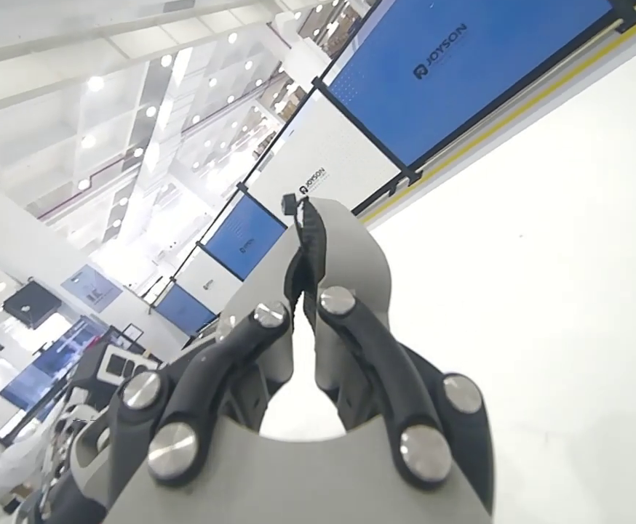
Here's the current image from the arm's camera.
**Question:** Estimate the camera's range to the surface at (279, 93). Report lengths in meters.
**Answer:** 5.804 m

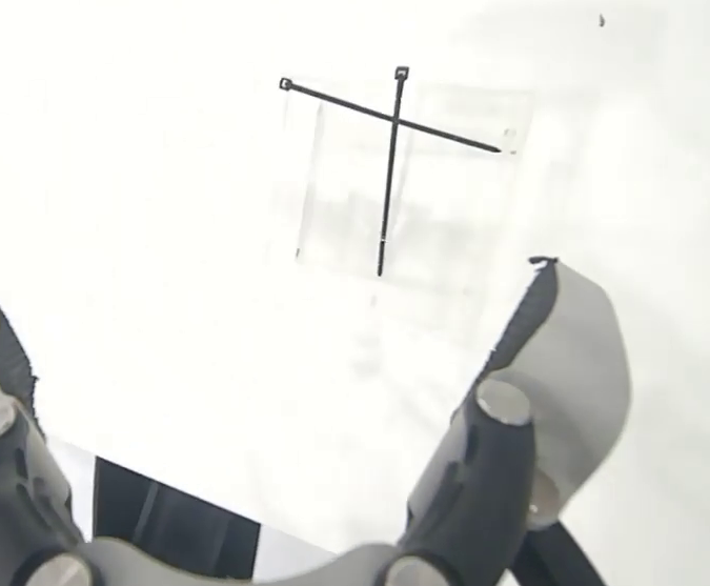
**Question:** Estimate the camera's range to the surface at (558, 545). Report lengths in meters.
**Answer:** 0.088 m

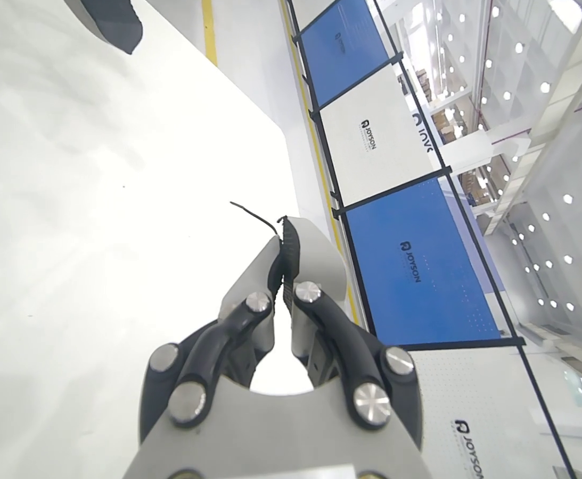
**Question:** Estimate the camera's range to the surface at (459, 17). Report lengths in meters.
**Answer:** 3.493 m

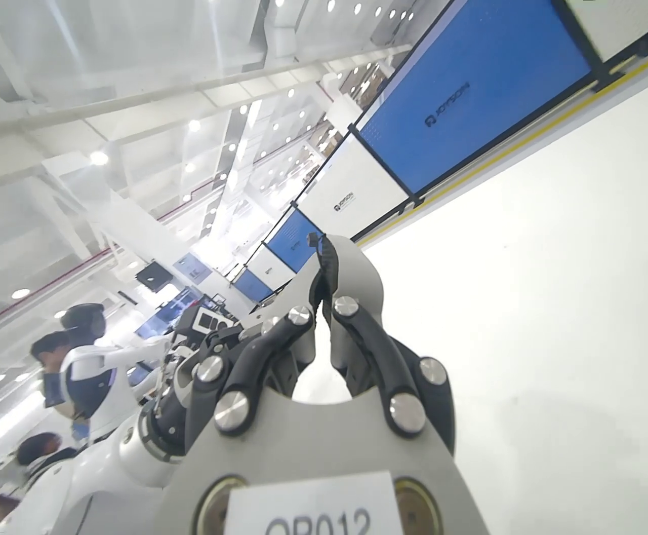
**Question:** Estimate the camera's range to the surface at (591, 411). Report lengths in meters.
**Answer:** 0.135 m

